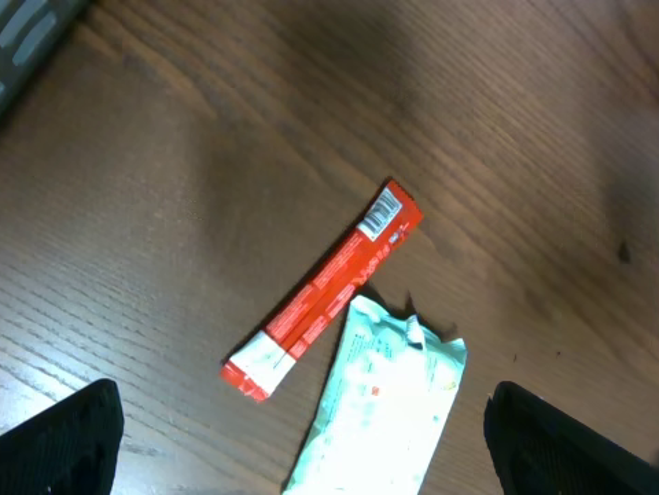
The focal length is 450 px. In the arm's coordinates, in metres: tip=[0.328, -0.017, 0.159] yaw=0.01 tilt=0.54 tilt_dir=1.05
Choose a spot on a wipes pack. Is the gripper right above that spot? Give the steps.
Wipes pack: at (397, 370)
Spot straight below the gripper: (213, 308)
Error right in the picture ≈ 0.101 m
Error up in the picture ≈ -0.035 m
Picture right, in the arm's axes = (cos(yaw), sin(yaw)) = (cos(0.01), sin(0.01)) = (1.000, 0.010)
Picture up, in the arm's axes = (-sin(yaw), cos(yaw)) = (-0.010, 1.000)
Move = error right · picture right + error up · picture up = 0.101 · (1.000, 0.010) + (-0.035) · (-0.010, 1.000) = (0.101, -0.034) m
Goal = tip + move = (0.328, -0.017) + (0.101, -0.034) = (0.429, -0.051) m
Distance to move = √(0.101² + (-0.034)²) = 0.107 m
Lined up (within 0.02 m)? 0.107 ≥ 0.02, so no
